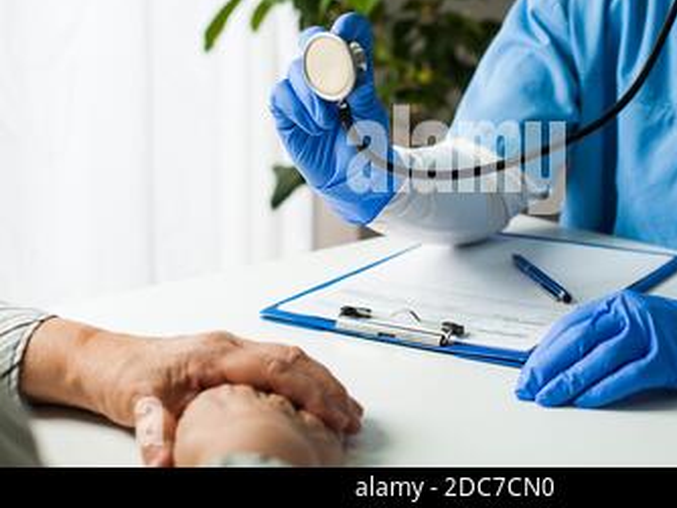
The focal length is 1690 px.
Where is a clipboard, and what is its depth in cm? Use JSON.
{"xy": [444, 326], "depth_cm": 120.7}
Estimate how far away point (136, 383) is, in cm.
106.4
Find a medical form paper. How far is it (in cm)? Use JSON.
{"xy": [483, 286], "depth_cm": 132.4}
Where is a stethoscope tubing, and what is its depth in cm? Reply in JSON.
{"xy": [590, 126], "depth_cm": 133.9}
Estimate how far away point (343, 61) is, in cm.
123.3
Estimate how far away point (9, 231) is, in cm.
180.0
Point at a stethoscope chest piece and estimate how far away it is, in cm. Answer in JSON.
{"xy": [333, 65], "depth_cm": 124.0}
